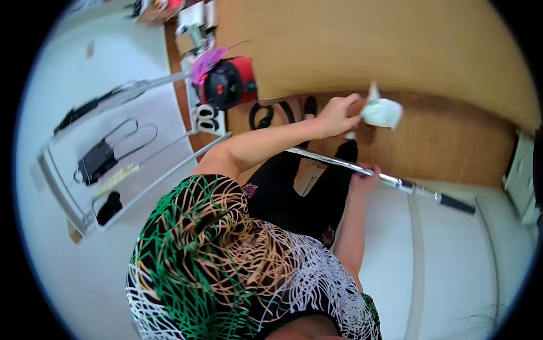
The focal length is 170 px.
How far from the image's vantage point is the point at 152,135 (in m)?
0.855

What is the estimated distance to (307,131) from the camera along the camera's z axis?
361mm

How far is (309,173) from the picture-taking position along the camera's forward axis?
1267mm

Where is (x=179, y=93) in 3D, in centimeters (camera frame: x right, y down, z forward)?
(-102.1, -74.3, 138.3)

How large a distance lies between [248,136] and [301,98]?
0.824 meters

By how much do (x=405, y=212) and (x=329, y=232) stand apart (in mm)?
601

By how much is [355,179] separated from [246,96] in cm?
72.5

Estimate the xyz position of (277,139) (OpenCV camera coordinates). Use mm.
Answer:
(-10, -58, 342)

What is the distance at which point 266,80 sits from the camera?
0.583m

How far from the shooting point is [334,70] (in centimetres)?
43.9

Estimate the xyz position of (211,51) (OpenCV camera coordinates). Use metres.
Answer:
(-0.390, -0.643, 0.741)

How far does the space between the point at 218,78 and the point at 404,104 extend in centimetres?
106.0

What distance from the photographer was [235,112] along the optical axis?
142.6cm

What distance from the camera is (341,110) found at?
34.3 cm

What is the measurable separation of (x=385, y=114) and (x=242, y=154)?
323 millimetres

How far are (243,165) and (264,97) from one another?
1.295ft

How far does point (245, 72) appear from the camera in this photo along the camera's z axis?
82.2 centimetres

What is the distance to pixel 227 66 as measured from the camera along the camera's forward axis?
0.817 metres
